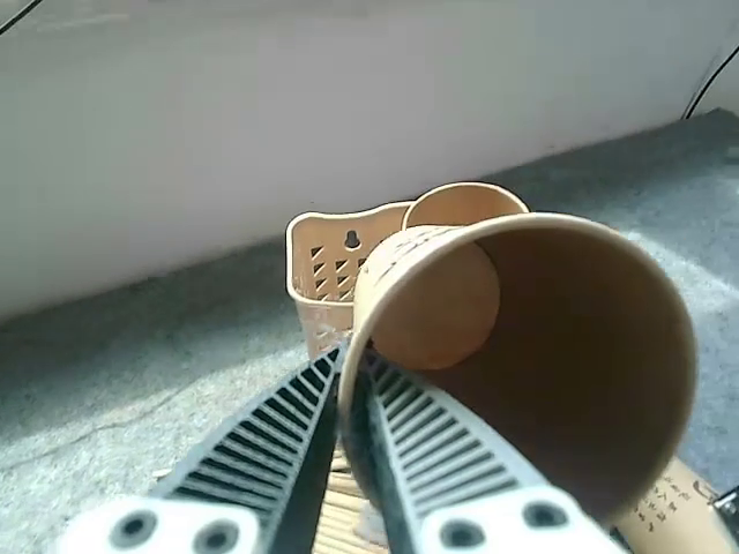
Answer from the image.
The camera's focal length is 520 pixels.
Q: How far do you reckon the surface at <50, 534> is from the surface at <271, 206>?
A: 32.0 cm.
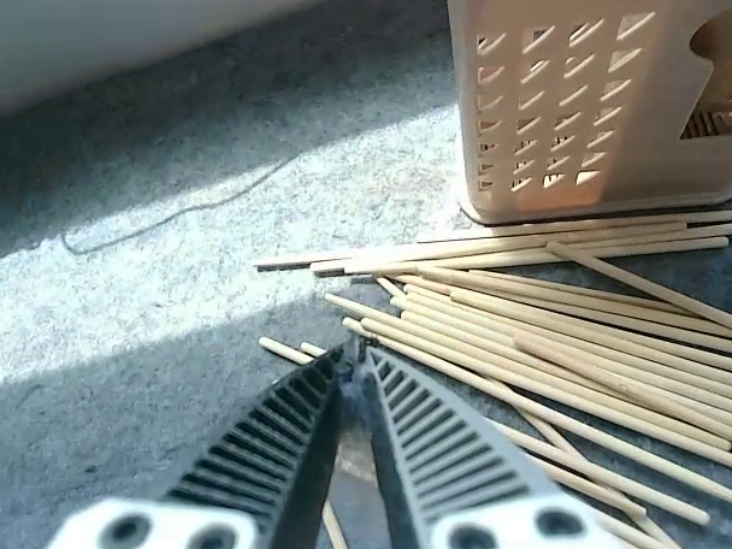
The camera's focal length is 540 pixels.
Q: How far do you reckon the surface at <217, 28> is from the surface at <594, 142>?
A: 30.0 cm.
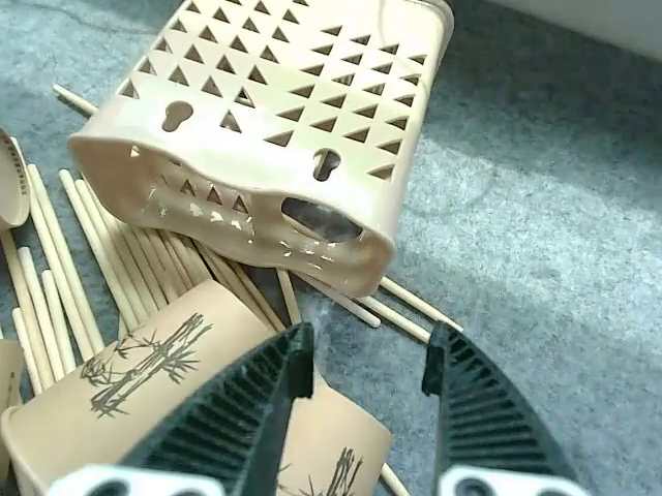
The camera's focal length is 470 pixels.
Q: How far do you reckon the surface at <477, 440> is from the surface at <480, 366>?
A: 2.6 cm.
